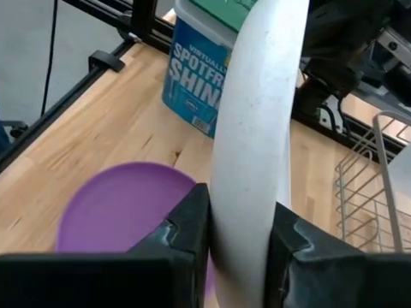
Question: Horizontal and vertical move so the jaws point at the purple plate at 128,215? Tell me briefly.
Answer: Move 9.8 centimetres to the left and 14.2 centimetres down.

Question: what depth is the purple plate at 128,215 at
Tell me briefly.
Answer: Maybe 35.8 centimetres.

